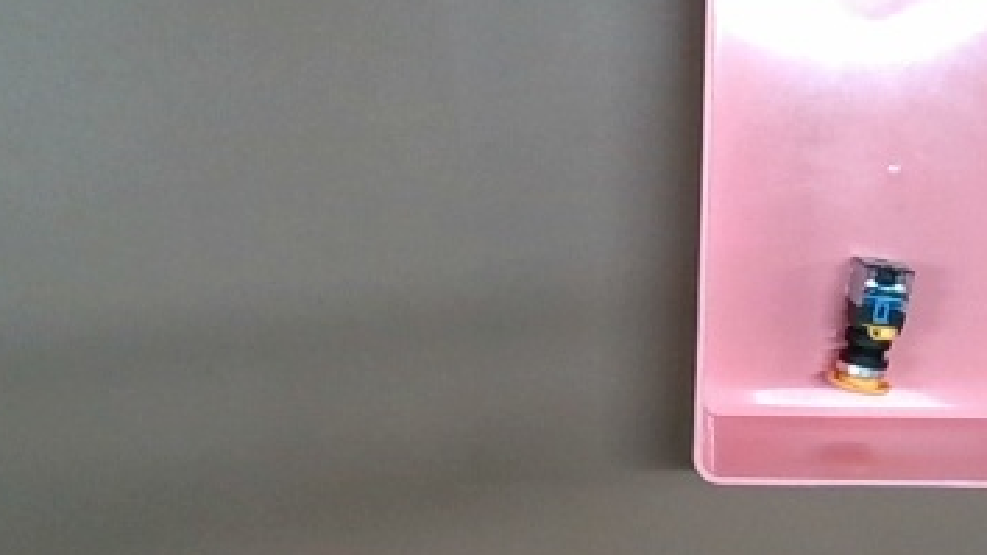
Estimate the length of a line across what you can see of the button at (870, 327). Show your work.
True span: about 7.7 cm
Endpoints: (858, 388), (884, 260)
Apparent span = sqrt((884 - 858)^2 + (388 - 260)^2) = 131 px
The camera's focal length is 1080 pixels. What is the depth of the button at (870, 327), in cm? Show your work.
Distance = focal length * true span / apparent span = 1080 * 7.7 / 131 = 63.5 cm
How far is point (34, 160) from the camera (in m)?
0.65
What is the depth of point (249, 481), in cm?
69.1
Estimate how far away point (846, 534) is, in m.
0.68
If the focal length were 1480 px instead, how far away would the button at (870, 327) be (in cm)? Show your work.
Distance = focal length * true span / apparent span = 1480 * 7.7 / 131 = 87.0 cm
